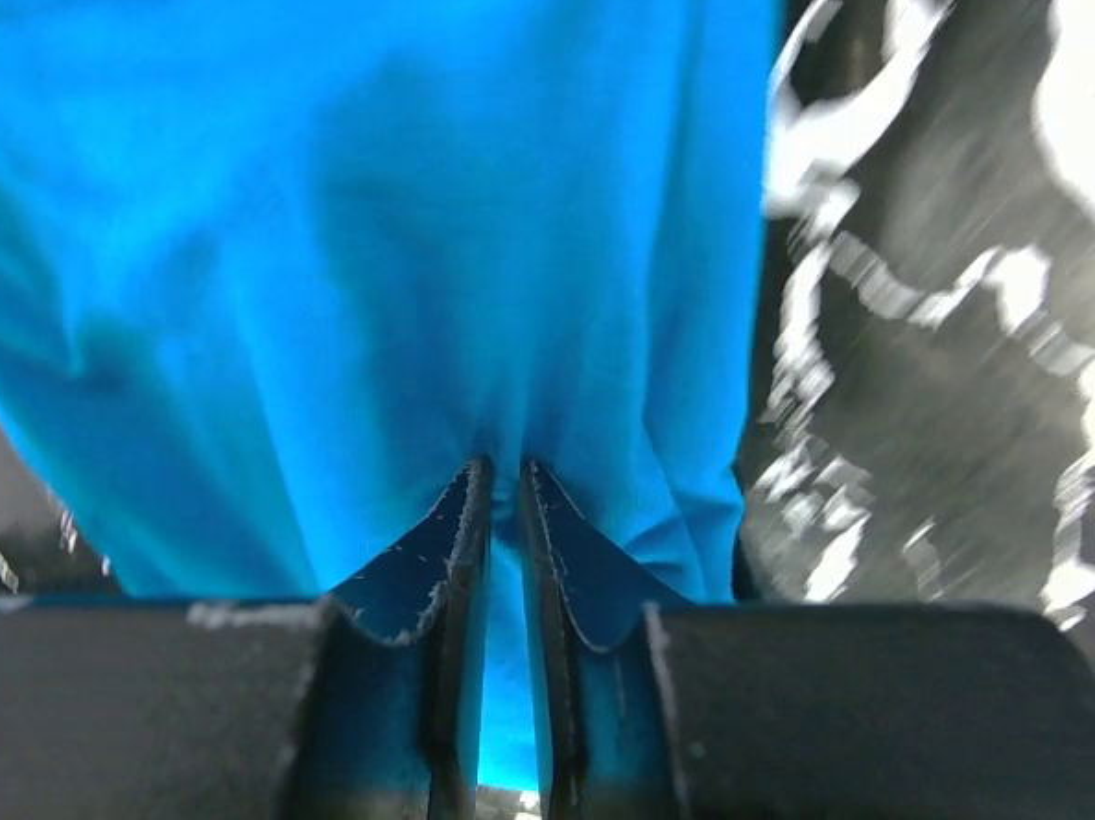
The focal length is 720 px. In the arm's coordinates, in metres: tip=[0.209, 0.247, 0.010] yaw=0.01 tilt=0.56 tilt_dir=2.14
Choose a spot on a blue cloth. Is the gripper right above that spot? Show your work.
Blue cloth: at (303, 222)
Going straight down, the gripper lands at: (503, 479)
Error right in the image ~ -0.033 m
Error up in the image ~ 0.053 m
Image right, in the arm's axes = (cos(yaw), sin(yaw)) = (cos(0.01), sin(0.01)) = (1.000, 0.010)
Image up, in the arm's axes = (-sin(yaw), cos(yaw)) = (-0.010, 1.000)
Move = error right * image right + error up * image up = -0.033 * (1.000, 0.010) + 0.053 * (-0.010, 1.000) = (-0.034, 0.053) m
Goal = tip + move = (0.209, 0.247) + (-0.034, 0.053) = (0.175, 0.300) m
Length of the move = sqrt((-0.034)**2 + 0.053**2) = 0.063 m
Lined up (within 0.02 m)? 0.063 >= 0.02, so no
